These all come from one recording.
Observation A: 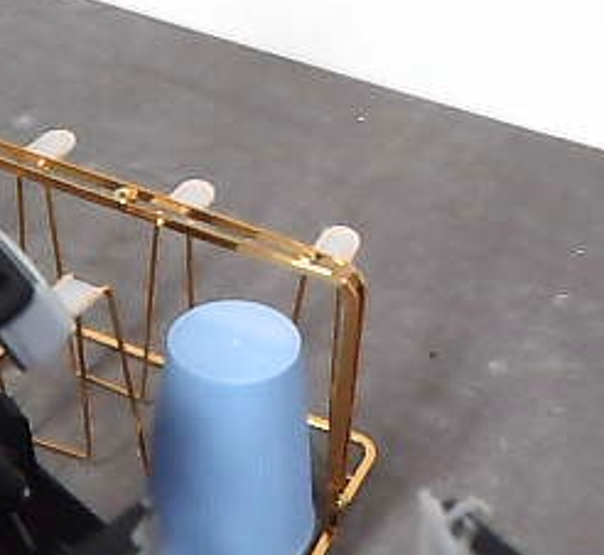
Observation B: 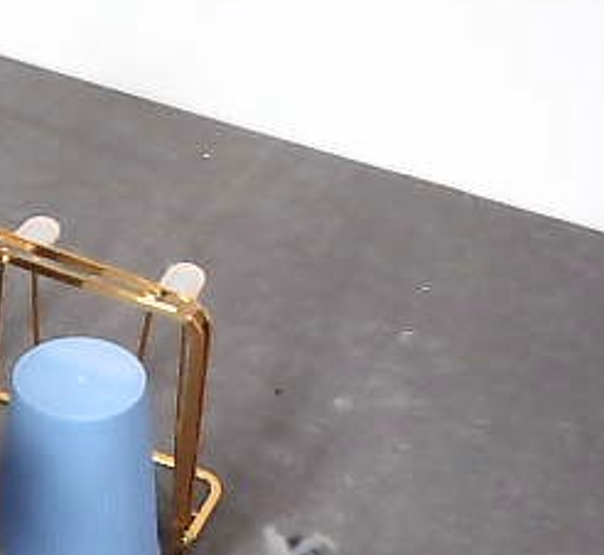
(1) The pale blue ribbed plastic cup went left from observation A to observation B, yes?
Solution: Yes
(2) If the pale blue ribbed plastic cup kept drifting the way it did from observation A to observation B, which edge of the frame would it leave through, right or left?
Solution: Left
